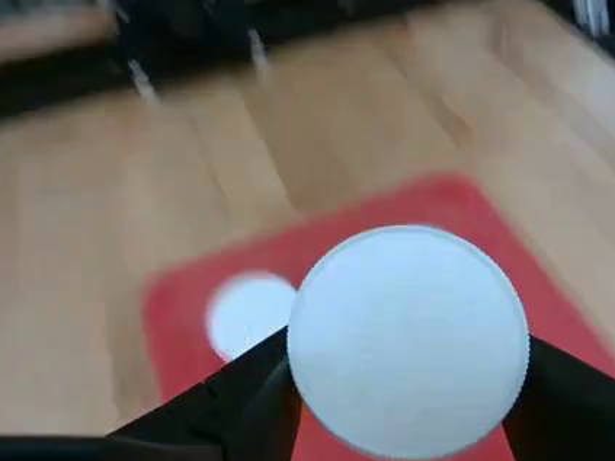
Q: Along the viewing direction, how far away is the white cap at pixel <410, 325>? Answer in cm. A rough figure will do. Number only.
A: 9
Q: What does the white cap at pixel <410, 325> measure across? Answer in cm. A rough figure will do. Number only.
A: 5
